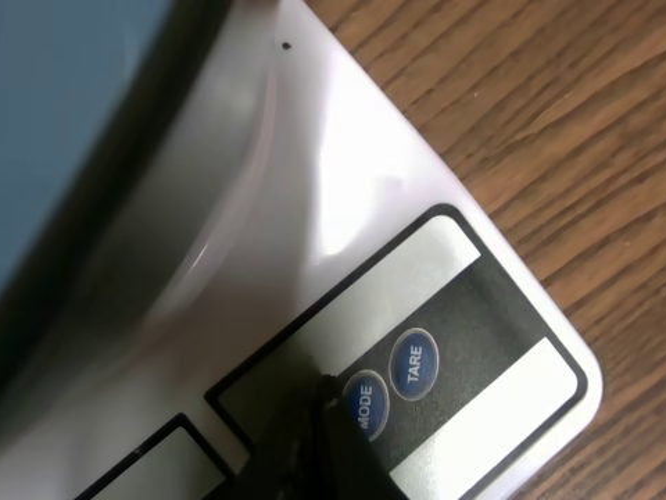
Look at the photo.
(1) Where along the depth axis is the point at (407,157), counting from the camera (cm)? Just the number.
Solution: 10.1
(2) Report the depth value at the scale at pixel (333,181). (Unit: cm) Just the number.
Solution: 9.9
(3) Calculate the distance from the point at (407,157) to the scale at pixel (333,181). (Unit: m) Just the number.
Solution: 0.017
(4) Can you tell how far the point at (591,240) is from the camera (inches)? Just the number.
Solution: 4.8
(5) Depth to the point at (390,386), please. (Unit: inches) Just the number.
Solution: 3.9
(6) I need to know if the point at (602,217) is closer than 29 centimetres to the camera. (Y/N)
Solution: Y
